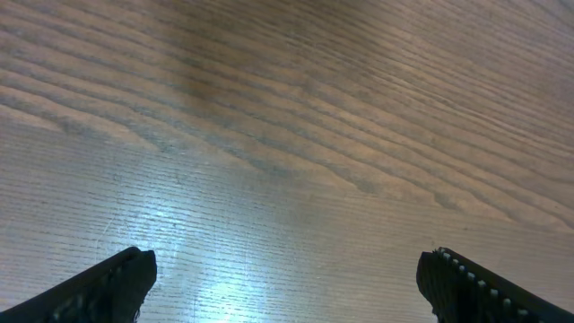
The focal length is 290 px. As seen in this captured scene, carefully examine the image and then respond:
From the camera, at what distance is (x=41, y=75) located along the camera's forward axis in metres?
0.18

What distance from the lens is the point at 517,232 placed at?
1.002ft

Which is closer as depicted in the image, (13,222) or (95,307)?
(95,307)

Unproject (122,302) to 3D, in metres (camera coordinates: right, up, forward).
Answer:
(-0.047, -0.039, 0.080)

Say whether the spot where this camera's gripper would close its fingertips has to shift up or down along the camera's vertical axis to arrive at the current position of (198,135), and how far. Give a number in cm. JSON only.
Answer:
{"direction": "up", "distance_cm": 5.3}

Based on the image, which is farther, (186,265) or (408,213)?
(408,213)

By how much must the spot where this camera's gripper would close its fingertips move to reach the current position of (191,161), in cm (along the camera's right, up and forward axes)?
(-7.1, 3.4, 11.9)

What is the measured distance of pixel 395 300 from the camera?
282 mm

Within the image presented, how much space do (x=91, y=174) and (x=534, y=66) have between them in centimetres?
38.9

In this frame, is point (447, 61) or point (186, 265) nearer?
point (186, 265)

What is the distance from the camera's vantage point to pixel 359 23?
0.742 ft

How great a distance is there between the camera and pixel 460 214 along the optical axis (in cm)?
28.3

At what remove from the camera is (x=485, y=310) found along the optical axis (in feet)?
0.22

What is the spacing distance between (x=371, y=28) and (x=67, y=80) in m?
0.22

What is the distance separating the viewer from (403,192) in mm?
262

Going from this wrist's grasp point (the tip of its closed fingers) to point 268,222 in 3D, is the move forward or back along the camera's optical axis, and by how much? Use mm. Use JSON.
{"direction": "forward", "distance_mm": 142}

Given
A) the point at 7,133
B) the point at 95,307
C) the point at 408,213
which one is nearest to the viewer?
the point at 95,307

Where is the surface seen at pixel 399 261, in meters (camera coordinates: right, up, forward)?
(0.104, -0.094, 0.275)

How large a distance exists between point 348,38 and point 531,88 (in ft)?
0.64

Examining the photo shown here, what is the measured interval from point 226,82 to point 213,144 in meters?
0.05

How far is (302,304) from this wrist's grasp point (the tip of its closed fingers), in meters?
0.19

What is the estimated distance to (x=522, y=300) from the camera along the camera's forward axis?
0.211 ft

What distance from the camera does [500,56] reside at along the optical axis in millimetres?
263

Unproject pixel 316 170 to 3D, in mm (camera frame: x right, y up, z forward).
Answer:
(22, -7, 239)

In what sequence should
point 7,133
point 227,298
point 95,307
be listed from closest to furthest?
point 95,307 → point 7,133 → point 227,298

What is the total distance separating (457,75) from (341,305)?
0.761 feet

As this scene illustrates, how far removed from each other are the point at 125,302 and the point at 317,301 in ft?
0.69
